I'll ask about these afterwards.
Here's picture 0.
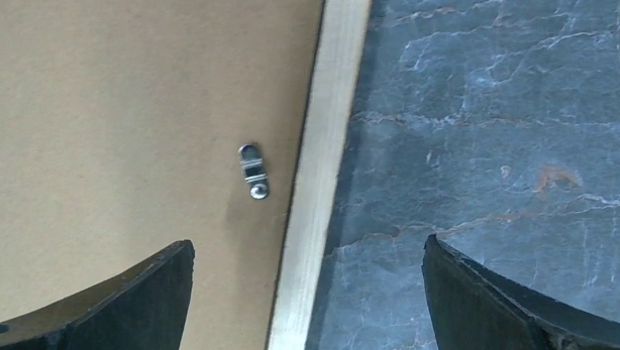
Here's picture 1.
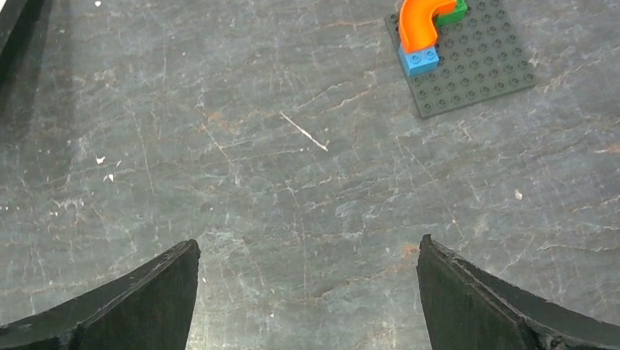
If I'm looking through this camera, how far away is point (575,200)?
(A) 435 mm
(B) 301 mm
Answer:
(A)
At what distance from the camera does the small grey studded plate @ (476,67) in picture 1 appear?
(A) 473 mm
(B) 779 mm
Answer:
(A)
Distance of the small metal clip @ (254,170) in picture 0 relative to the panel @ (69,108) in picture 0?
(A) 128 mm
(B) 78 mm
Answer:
(B)
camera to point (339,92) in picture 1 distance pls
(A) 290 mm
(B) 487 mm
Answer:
(B)
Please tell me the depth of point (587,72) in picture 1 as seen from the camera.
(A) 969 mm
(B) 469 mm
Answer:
(B)
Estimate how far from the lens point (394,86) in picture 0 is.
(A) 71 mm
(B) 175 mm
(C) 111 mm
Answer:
(B)
